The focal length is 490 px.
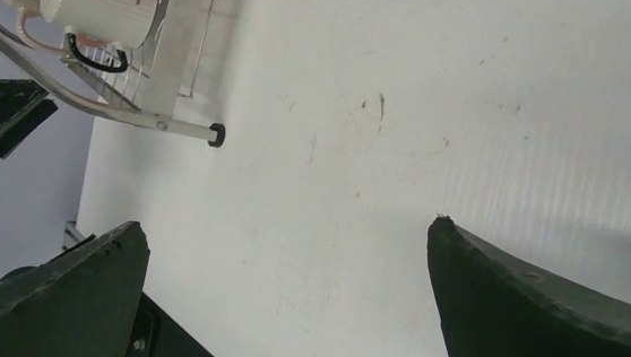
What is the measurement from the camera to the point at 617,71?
0.221 m

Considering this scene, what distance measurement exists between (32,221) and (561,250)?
82.1 cm

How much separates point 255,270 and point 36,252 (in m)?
0.595

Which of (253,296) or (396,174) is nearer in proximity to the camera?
(396,174)

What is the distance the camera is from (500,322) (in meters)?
0.100

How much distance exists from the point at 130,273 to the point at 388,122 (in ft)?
0.715

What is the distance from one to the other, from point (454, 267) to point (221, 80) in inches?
15.59

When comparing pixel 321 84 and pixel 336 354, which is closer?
pixel 336 354

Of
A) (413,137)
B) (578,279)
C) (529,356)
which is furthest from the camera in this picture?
(413,137)

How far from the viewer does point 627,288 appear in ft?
0.688

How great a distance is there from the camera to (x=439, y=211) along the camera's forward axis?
0.920 feet

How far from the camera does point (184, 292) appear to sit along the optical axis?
0.488 meters

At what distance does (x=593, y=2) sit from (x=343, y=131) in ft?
0.543

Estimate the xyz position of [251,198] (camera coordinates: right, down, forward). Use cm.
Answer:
(-5.5, 1.7, 41.9)

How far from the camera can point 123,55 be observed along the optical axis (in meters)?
0.527

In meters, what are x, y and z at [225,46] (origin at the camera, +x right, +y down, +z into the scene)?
(-0.090, -0.131, 0.480)

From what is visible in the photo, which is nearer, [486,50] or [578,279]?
[578,279]

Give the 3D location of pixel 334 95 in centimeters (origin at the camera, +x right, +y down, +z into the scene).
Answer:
(1.3, -6.0, 35.5)

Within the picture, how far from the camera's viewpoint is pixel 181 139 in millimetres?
528

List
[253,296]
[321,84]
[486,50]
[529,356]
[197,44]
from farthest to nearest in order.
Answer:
[197,44] > [253,296] > [321,84] > [486,50] > [529,356]

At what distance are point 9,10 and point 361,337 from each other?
739mm

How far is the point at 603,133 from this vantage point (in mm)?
223

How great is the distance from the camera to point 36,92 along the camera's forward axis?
0.423 meters
